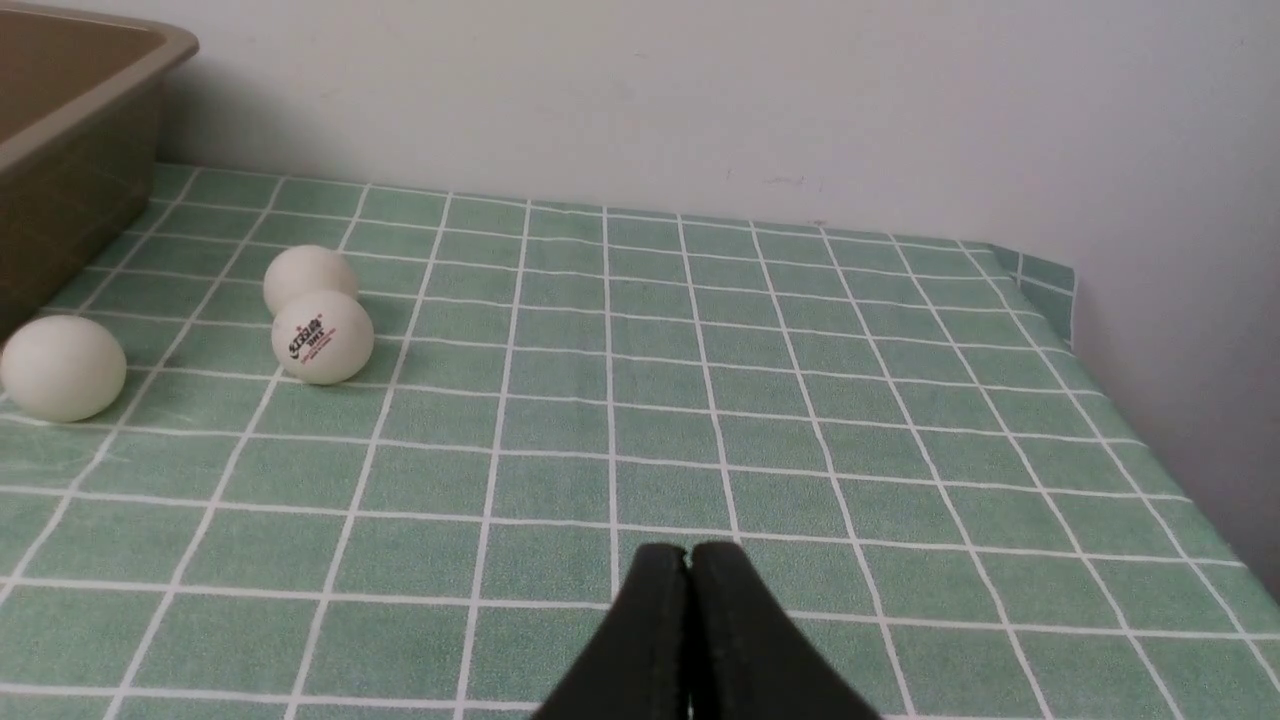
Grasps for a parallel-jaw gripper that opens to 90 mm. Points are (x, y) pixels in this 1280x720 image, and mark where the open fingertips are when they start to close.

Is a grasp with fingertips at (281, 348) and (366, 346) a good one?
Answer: No

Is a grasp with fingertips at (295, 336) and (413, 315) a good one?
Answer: No

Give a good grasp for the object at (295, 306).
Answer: [[259, 373], [387, 348]]

